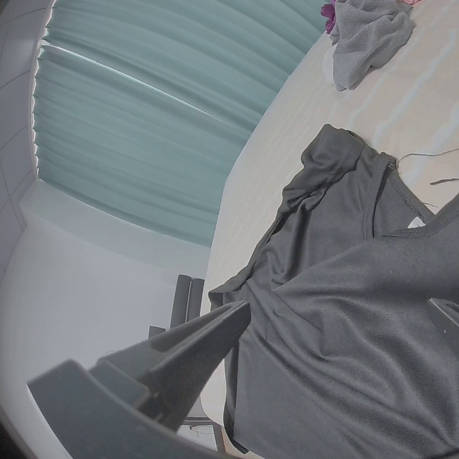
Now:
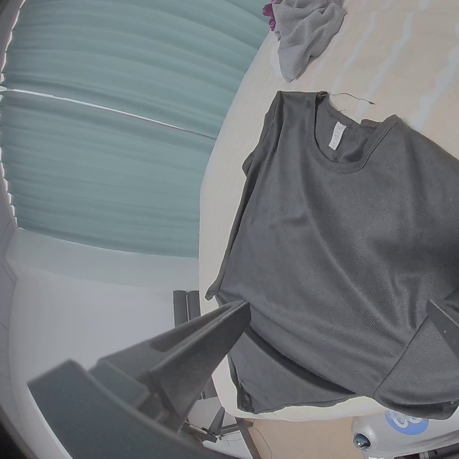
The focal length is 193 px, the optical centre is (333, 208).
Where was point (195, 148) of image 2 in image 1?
[225, 138]
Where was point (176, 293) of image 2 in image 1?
[181, 277]
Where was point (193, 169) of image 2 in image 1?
[221, 160]
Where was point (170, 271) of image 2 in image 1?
[180, 254]
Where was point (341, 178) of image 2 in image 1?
[405, 225]
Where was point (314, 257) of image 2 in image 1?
[351, 309]
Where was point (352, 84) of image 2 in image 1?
[427, 107]
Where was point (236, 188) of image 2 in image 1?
[263, 194]
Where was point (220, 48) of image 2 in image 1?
[266, 45]
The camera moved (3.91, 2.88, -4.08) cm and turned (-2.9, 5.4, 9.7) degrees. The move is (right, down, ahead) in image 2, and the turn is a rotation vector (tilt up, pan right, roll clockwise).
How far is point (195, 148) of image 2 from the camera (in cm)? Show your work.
Same point in image 1: (225, 138)
Lens distortion: too large to triangulate
Depth by eye ~ 139.5 cm
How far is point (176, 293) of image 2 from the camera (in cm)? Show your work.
Same point in image 1: (181, 277)
Lens distortion: too large to triangulate
Depth by eye ~ 169.5 cm
